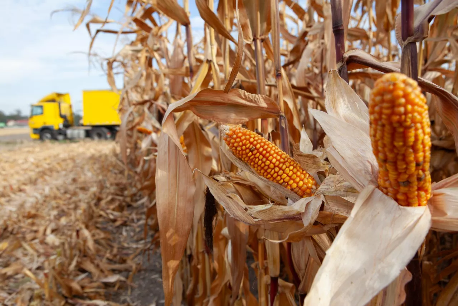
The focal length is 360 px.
Q: Do you know how wide the dried corn leaf located at <173, 205> is? A rough figure will do.
A: About 2 inches, judging by the image.
Q: The dried corn leaf located at <173, 205> or the corn cob located at <401, 139>, which one's closer?
A: Going with the corn cob.
Q: How far does the camera sit from the curled dry leaf located at <227, 106>? A rough figure will do.
A: 26 inches or so.
